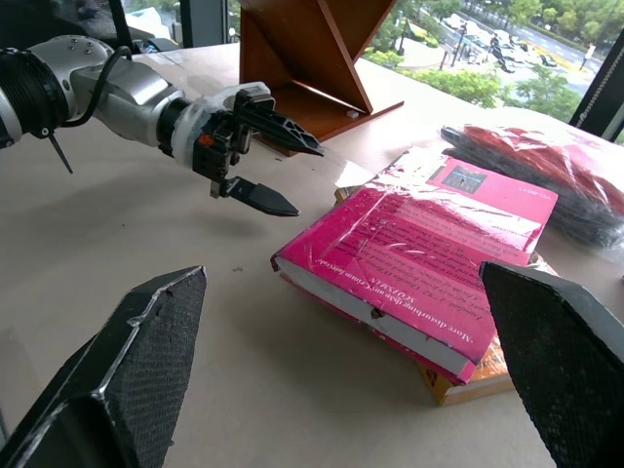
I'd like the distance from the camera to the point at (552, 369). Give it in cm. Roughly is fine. 7 cm
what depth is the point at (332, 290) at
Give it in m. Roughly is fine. 0.26 m
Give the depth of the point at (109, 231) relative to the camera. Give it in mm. 362 mm
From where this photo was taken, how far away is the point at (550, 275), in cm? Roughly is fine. 8 cm
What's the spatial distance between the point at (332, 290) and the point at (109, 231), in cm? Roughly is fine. 23 cm
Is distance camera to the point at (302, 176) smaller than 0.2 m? No
